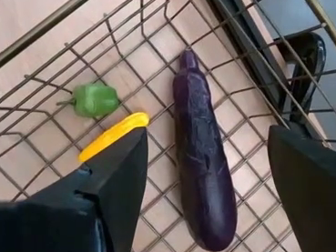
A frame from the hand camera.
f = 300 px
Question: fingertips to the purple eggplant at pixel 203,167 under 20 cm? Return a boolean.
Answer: True

